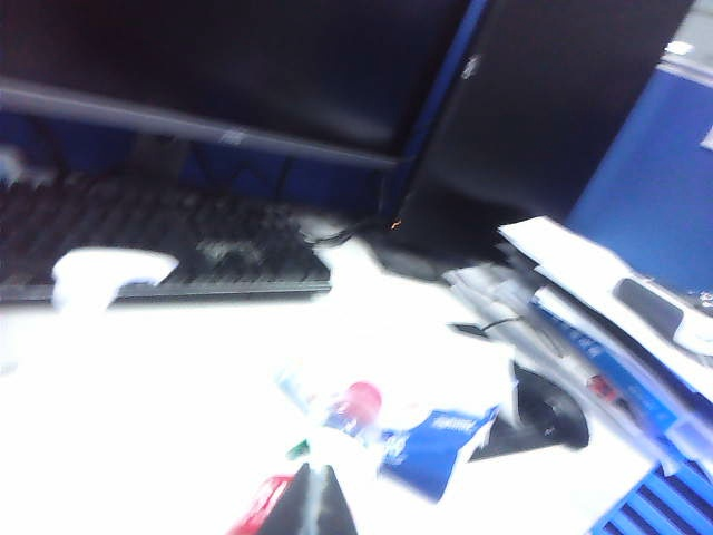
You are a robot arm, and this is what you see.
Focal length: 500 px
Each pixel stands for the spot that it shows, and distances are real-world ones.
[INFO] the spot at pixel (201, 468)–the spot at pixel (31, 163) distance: 402 millimetres
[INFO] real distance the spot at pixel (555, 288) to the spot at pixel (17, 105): 607 millimetres
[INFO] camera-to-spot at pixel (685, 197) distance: 769 millimetres
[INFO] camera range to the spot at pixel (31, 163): 534 millimetres
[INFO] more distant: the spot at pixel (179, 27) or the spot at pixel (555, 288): The spot at pixel (555, 288)
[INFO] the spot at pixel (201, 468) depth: 325 millimetres
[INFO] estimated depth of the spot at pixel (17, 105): 357 millimetres
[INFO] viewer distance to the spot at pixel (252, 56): 473 millimetres
